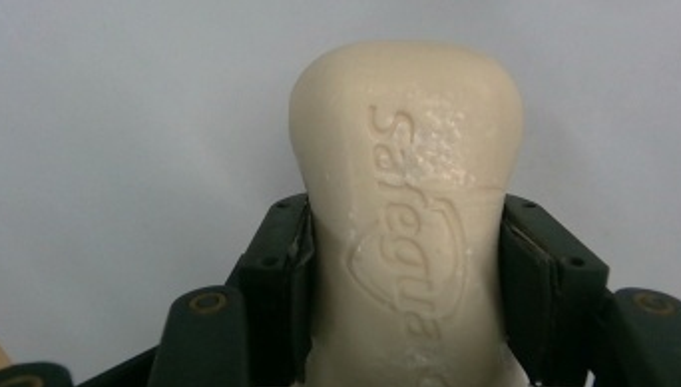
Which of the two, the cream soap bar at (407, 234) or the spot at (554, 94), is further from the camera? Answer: The spot at (554, 94).
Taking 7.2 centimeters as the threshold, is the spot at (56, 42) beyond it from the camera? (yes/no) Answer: Yes.
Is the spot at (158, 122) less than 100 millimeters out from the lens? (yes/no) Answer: No.
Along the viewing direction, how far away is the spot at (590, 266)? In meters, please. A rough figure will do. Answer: Around 0.07 meters.
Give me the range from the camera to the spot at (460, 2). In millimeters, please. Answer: Around 167 millimeters.
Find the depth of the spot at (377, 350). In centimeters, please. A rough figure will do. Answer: Around 7 centimeters.
